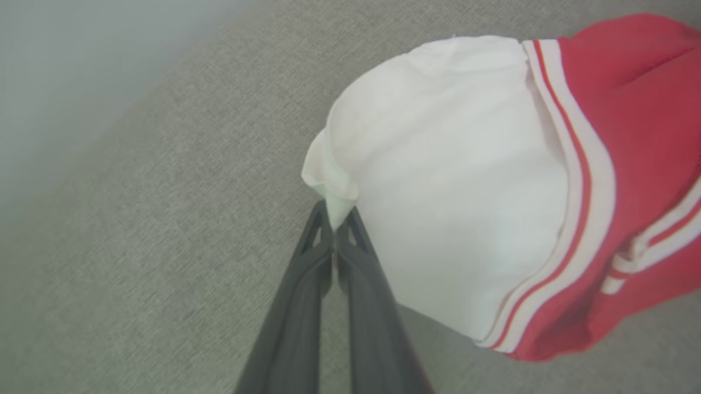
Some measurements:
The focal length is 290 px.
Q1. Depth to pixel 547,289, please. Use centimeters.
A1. 11.4 cm.

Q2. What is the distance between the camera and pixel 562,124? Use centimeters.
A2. 12.5 cm.

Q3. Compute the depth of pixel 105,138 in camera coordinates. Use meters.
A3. 0.193 m.

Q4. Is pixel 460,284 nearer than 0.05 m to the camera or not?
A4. No.

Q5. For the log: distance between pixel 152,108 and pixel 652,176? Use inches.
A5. 10.9 in.

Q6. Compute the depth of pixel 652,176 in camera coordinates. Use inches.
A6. 4.3 in.

